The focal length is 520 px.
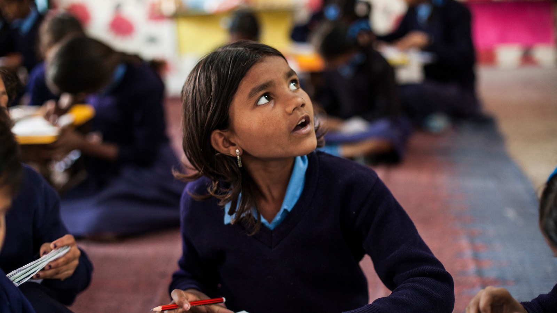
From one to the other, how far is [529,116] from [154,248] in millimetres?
2890

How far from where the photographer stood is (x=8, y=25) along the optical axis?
129 inches

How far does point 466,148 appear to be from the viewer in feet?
10.2

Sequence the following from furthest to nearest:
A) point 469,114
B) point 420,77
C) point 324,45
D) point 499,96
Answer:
point 420,77
point 499,96
point 469,114
point 324,45

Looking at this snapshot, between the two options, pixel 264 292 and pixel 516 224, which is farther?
pixel 516 224

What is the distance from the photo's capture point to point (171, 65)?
532 cm

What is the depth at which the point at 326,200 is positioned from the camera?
1008 millimetres

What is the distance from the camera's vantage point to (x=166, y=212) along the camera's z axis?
7.37 feet

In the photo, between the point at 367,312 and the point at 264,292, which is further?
the point at 264,292

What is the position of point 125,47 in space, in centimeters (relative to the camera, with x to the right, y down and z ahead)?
(-157, -112, 535)

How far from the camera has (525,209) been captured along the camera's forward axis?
216 cm

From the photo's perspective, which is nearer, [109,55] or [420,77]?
[109,55]

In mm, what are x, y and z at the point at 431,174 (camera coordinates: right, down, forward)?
(797, 95, 2711)

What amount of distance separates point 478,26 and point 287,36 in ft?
7.77

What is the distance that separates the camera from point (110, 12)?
525 cm

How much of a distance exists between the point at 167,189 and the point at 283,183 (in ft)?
4.26

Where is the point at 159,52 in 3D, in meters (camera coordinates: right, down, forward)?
(-1.22, -1.07, 5.34)

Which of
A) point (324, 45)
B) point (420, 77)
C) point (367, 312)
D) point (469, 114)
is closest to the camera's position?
point (367, 312)

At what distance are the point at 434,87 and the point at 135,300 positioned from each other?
8.79ft

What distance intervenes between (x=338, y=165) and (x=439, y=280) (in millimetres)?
290

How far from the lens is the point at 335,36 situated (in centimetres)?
283

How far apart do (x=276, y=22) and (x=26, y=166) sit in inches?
166

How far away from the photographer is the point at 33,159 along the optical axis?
1985 millimetres
